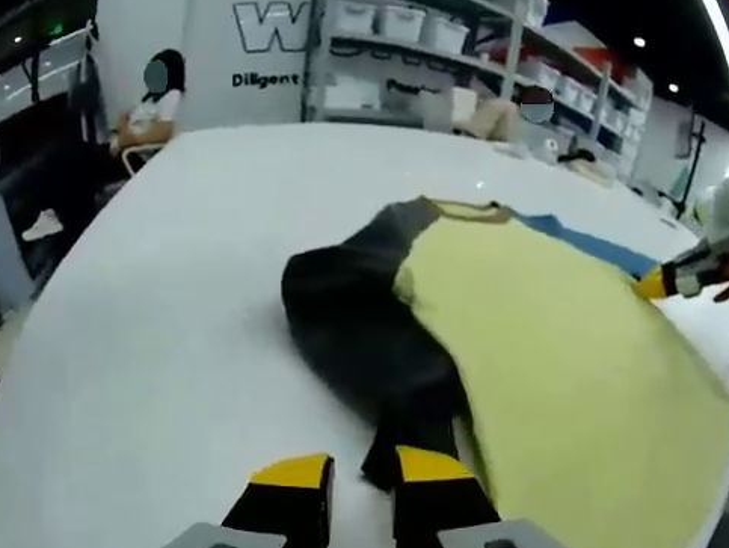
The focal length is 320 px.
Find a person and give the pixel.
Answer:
[150,109]

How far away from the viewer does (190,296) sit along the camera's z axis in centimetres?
20.6

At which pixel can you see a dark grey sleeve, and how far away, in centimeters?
(353, 320), 17.2 centimeters

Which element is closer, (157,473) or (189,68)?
(157,473)

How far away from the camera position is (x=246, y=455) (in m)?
0.121

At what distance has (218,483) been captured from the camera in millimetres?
106

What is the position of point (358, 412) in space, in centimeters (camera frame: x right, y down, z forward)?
(-0.3, 6.8, 14.8)

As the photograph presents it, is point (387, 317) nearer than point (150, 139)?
Yes

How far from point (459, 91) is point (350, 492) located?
264.4 centimetres

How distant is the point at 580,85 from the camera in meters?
2.330

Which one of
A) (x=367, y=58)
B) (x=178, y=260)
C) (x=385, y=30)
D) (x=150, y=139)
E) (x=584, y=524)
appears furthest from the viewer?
(x=367, y=58)

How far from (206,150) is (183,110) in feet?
6.484

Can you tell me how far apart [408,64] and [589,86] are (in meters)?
2.460

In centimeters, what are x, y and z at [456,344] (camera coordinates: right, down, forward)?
(5.7, 4.3, 18.8)

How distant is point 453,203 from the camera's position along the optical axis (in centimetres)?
40.2

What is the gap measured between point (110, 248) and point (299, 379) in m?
0.255

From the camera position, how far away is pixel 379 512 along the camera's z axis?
0.106m

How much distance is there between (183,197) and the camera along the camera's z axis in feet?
1.188

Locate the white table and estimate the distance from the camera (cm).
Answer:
(172, 320), 18.4 cm

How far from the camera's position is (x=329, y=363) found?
155 millimetres
